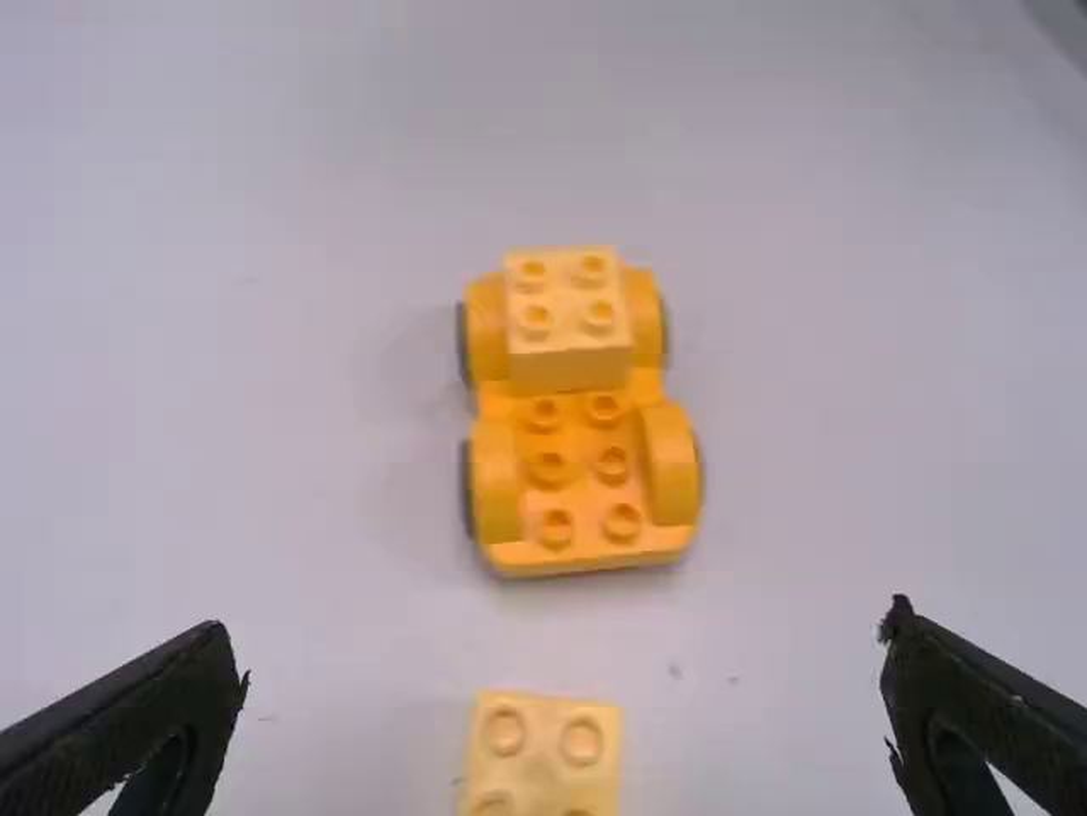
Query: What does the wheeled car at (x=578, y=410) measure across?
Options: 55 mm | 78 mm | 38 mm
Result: 55 mm
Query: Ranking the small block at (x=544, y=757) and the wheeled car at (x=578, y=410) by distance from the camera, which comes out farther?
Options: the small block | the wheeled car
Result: the wheeled car
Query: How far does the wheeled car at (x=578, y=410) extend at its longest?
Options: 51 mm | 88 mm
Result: 88 mm
